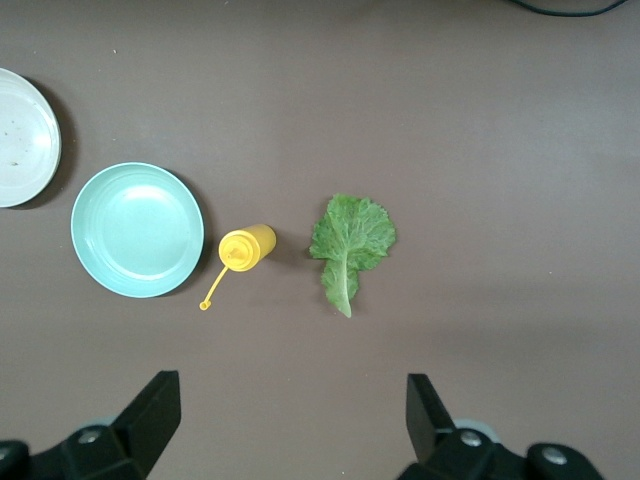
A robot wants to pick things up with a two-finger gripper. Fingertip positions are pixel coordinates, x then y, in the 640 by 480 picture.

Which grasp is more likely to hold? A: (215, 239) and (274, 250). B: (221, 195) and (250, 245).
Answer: A

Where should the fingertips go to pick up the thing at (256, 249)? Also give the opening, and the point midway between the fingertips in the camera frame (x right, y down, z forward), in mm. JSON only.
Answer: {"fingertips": [[229, 223], [257, 272]], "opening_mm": 68, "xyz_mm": [-93, 8, 460]}

